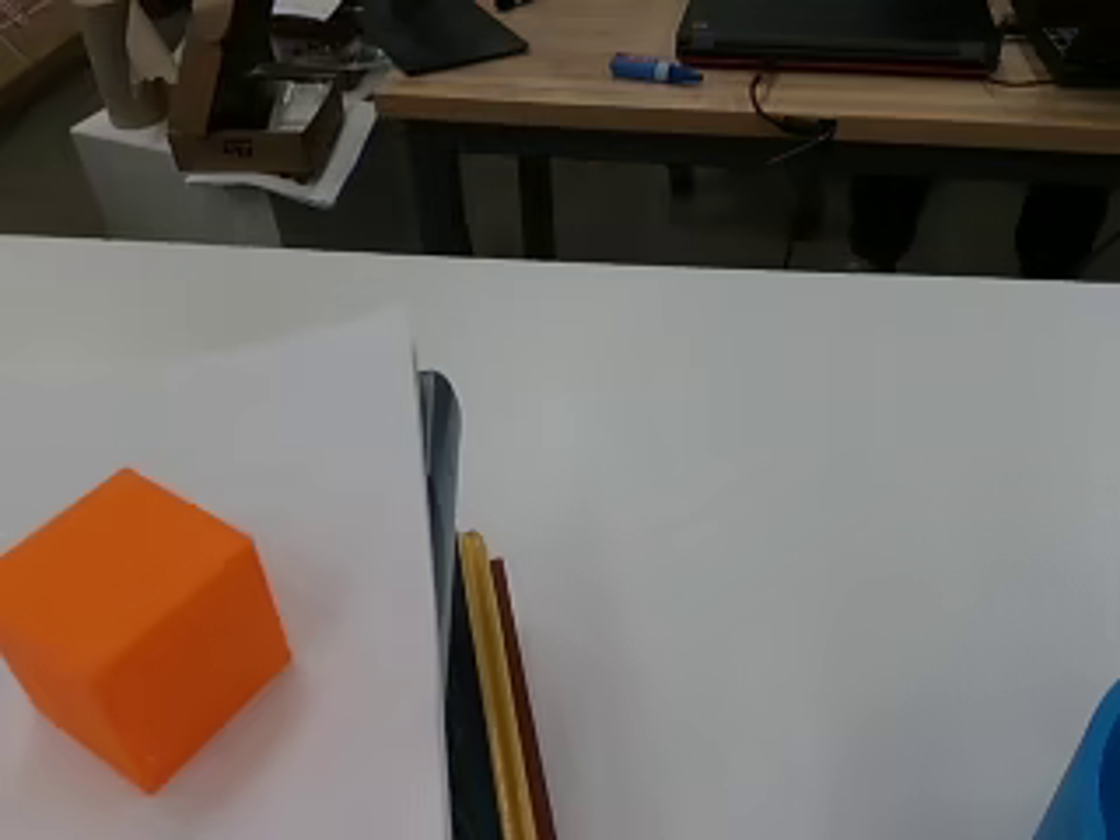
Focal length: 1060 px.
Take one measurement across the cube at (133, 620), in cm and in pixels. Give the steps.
Physical size ≈ 7.0 cm
Edges: (41, 710), (229, 527)
Size in the image = √((229 − 41)² + (710 − 527)²) = 262 px
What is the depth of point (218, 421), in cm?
36.4
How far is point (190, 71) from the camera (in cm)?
145.7
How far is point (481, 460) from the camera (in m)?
0.60
